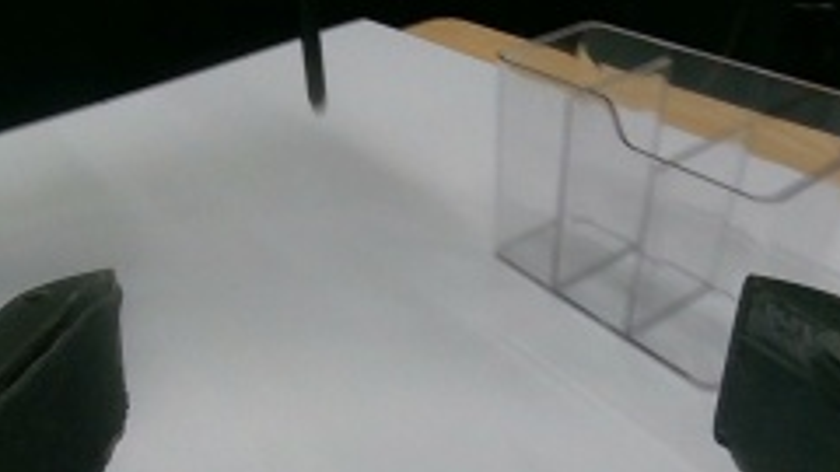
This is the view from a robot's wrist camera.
Query: Could a parallel gripper set to 26 centimetres close around the organiser? Write 1 for yes and 0 for no.
Result: 1
